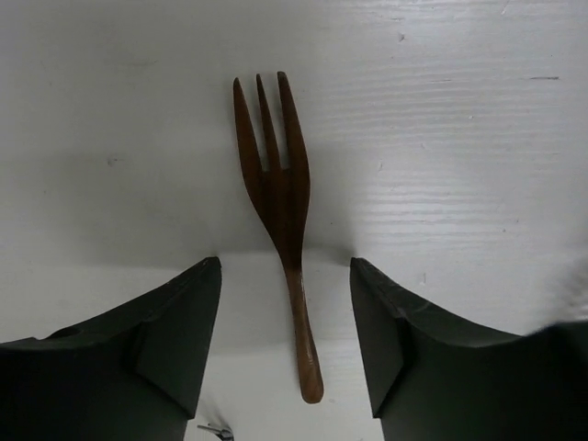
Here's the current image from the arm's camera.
[INFO] the brown wooden fork seen at (280,197) depth value (inches): 5.3
[INFO] distance from camera to the point at (73,191) (inches): 5.2
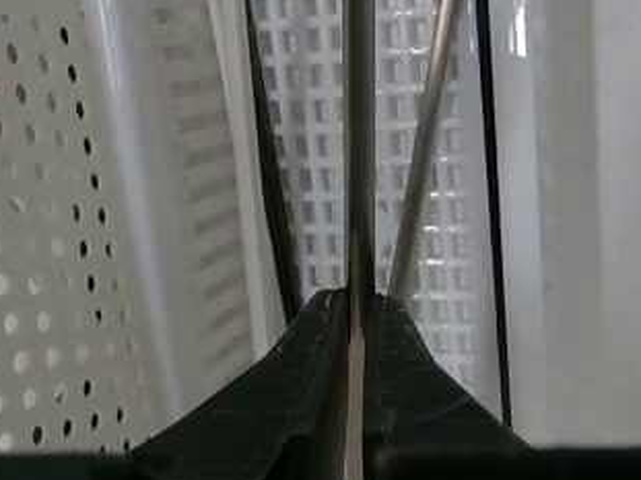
[INFO] the white basket seen at (304,27) depth value (inches): 8.5
[INFO] distance from camera to the point at (215,380) (inches): 9.2
